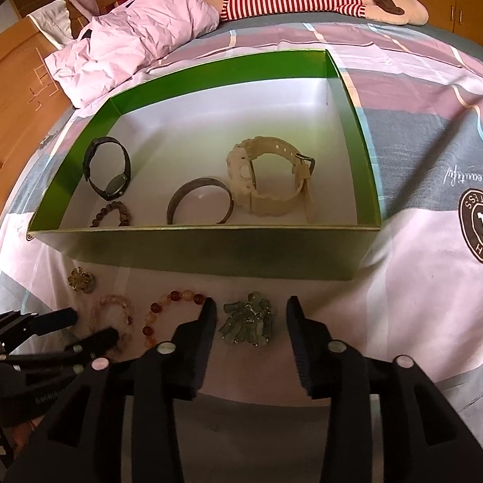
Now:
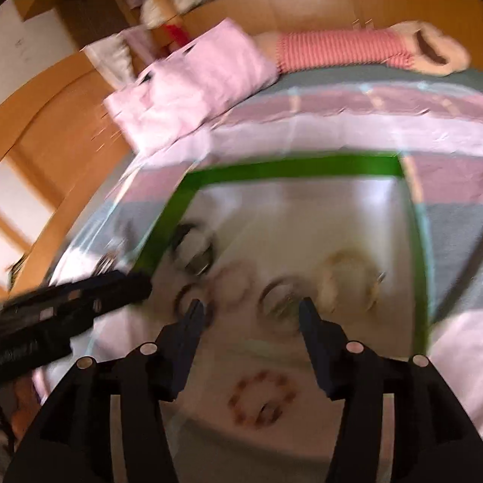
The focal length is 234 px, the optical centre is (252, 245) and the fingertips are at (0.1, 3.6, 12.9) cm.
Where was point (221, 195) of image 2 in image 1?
[143, 118]
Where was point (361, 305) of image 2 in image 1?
[290, 191]
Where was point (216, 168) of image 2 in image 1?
[137, 87]
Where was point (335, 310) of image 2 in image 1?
[254, 194]
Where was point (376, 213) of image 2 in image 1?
[307, 116]
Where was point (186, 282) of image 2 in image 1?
[105, 205]
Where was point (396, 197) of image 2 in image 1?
[329, 97]
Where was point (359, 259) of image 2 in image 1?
[283, 144]
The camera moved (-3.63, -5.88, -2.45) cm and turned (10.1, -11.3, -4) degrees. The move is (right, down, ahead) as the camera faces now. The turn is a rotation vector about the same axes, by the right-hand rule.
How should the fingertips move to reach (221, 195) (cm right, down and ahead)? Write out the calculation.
Match in image 1: (143, 118)
Lens distortion: too large to triangulate
Depth by eye ≈ 33.1 cm
Right of the camera ≈ -4.6 cm
Down from the camera ≈ -7.2 cm
Offset = (right, down, depth) − fingertips = (-4.6, -7.2, 33.1) − (0.1, 3.6, 12.9) = (-4.7, -10.8, 20.2) cm
If I closed now, would that point be between the fingertips? no
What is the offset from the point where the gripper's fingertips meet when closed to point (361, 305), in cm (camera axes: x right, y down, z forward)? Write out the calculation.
Match in image 1: (290, 191)
Lens distortion: too large to triangulate
Depth by eye ≈ 18.0 cm
Right of the camera ≈ 9.4 cm
Down from the camera ≈ 5.2 cm
Offset = (right, down, depth) − fingertips = (9.4, 5.2, 18.0) − (0.1, 3.6, 12.9) = (9.3, 1.6, 5.1) cm
If I closed now, would that point be between the fingertips? no
